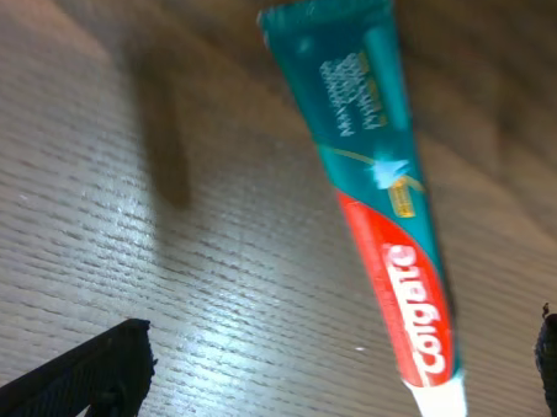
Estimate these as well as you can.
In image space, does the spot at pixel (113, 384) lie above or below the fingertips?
In the 2D image, the spot at pixel (113, 384) is below the fingertips.
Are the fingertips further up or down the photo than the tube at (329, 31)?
In the photo, the fingertips appear further down.
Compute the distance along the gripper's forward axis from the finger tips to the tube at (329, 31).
1.5 in or so.
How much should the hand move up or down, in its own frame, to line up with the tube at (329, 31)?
You'd move 2.6 in up.
